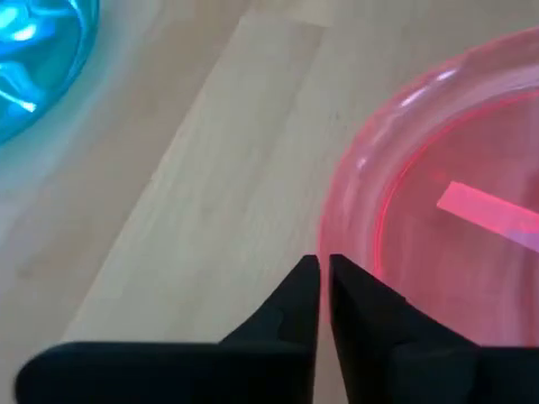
In an unaltered print of this photo, which half, left or right, should you tell a friend to check for the part of the small translucent teal plate near (8, 46)?
a: left b: right
a
If only the right half of the picture were blacked out, would the hot pink plate near (484, 205) be mostly blacked out too?
a: no b: yes
b
